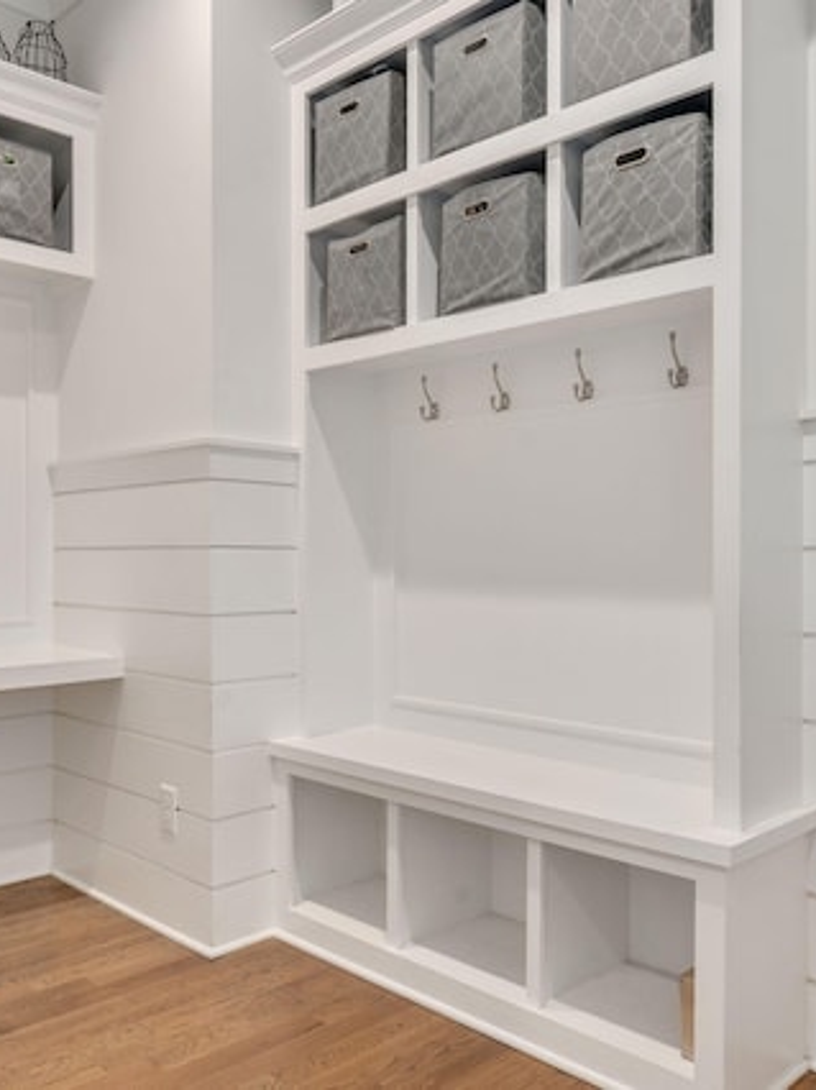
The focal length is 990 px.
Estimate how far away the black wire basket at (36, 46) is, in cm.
301.0
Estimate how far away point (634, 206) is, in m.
1.953
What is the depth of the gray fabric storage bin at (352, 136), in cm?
255.5
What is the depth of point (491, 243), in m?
2.230
